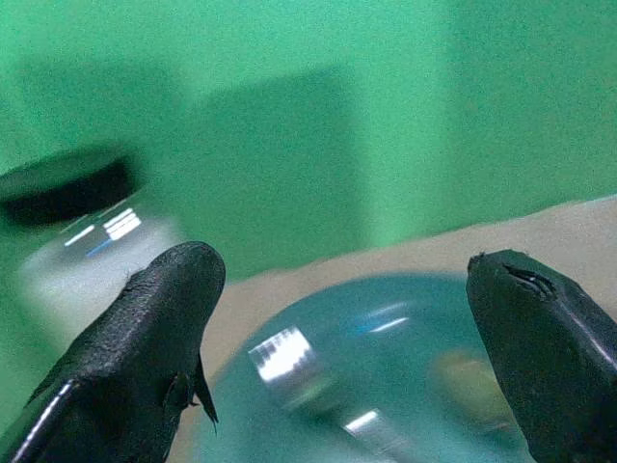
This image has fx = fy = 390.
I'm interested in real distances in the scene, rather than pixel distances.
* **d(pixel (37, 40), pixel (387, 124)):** 283 millimeters
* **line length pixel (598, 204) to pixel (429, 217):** 181 millimeters
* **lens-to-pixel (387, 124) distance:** 350 millimeters
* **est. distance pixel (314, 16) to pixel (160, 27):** 118 millimeters
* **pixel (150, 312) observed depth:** 68 millimeters
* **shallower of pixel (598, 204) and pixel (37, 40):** pixel (37, 40)
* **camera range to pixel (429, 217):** 396 millimeters
